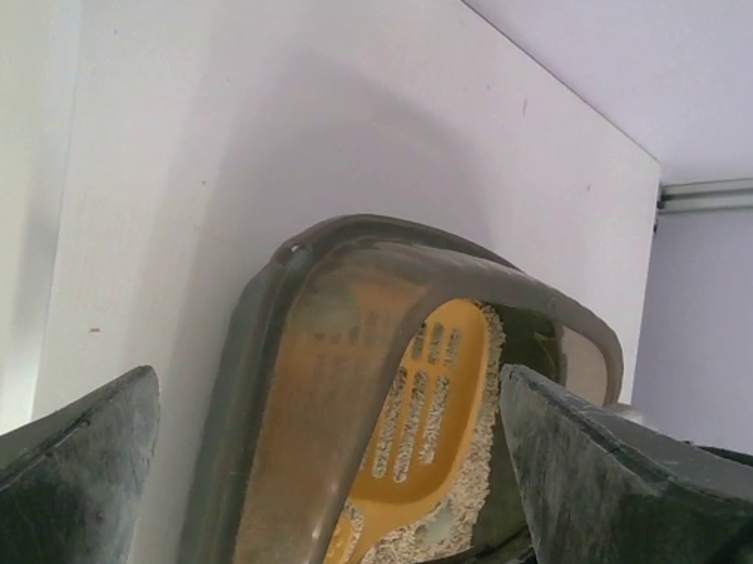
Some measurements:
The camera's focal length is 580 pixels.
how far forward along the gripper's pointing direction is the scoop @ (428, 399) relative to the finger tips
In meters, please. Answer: 0.113 m ahead.
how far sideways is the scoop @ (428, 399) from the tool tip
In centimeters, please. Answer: Should be 6.2 cm to the right.
